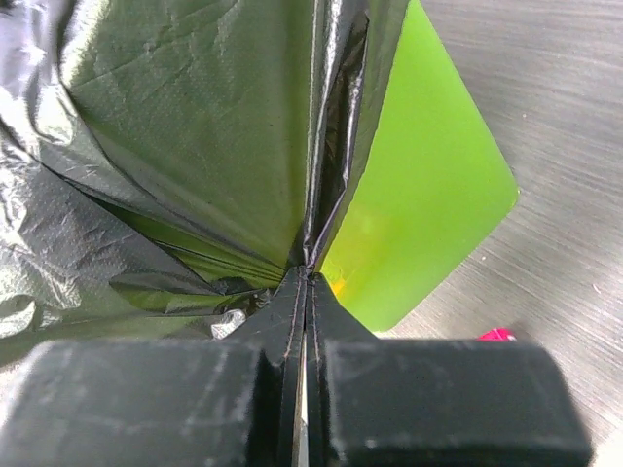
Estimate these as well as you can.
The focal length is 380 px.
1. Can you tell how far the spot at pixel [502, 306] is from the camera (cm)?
36.2 centimeters.
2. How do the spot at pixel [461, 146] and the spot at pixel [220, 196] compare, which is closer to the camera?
The spot at pixel [220, 196].
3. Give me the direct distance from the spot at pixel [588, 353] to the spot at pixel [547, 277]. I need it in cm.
6.9 centimeters.
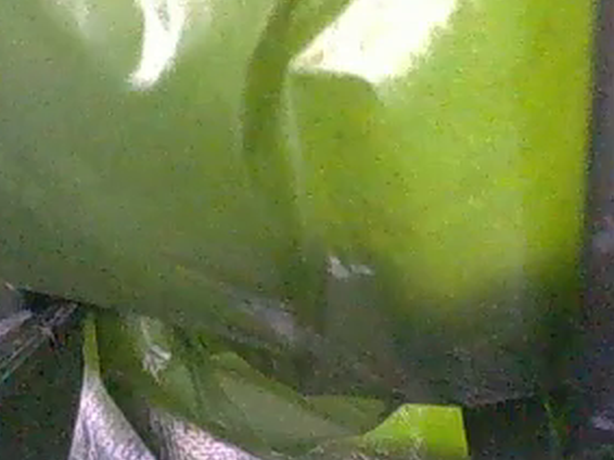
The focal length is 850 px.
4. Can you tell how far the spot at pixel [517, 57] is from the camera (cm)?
6.9 centimeters.
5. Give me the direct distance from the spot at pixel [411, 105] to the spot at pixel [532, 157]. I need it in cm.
1.2 centimeters.
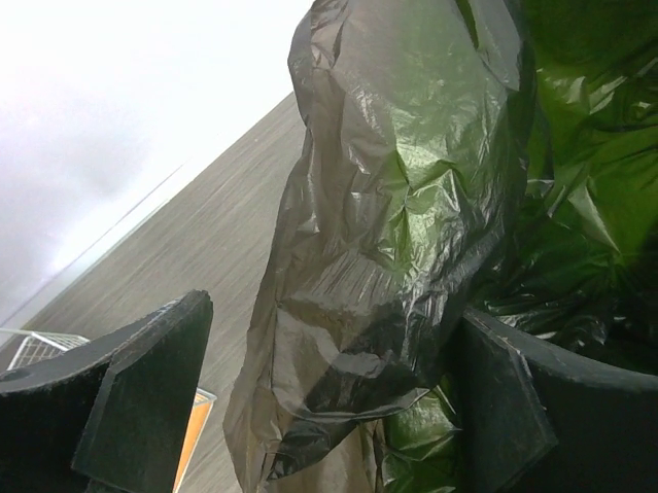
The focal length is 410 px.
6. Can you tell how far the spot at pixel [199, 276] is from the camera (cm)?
51.8 centimeters.
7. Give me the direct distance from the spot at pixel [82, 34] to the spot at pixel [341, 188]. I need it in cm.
36.7 centimeters.
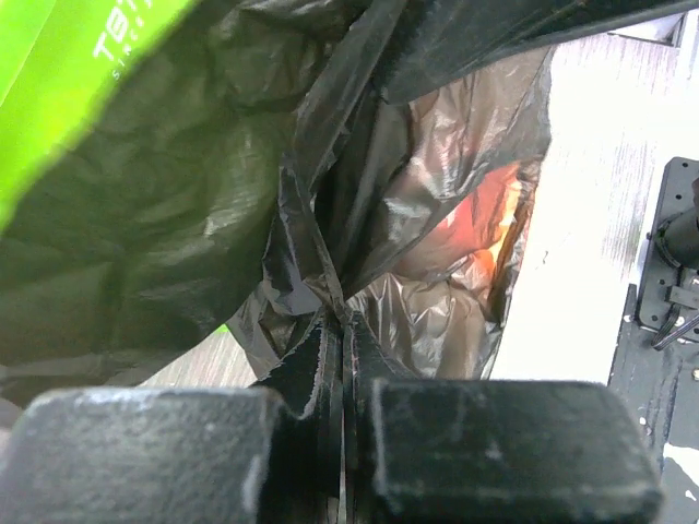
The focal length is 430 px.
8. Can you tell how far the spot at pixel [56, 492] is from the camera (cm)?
2.9 centimeters.
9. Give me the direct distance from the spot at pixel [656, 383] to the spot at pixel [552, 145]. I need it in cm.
28.0 centimeters.
